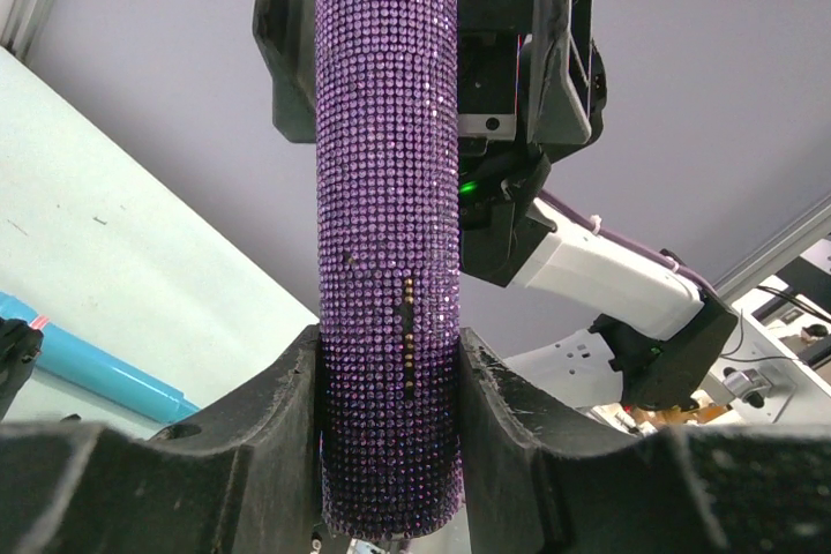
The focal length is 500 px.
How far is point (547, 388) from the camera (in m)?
0.463
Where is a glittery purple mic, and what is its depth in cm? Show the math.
Position in the image: (384, 39)
Opposite edges: (320, 270), (457, 269)
Apparent size = √((457 − 320)² + (270 − 269)²) = 137 px
True size ≈ 3.5 cm
Distance from the camera = focal length × true size ÷ apparent size = 500 × 3.5 ÷ 137 = 12.8 cm
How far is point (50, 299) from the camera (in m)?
0.481
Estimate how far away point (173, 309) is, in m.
0.577
